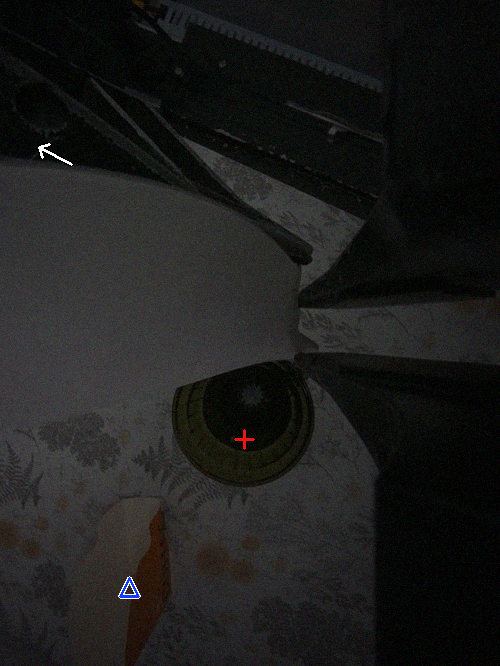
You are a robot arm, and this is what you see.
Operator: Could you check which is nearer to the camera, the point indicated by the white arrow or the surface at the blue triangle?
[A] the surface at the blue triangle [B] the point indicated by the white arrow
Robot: [B]
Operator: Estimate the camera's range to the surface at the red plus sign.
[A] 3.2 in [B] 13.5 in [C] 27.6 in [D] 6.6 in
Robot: [B]
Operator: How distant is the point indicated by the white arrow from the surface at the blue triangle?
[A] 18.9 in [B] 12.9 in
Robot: [A]
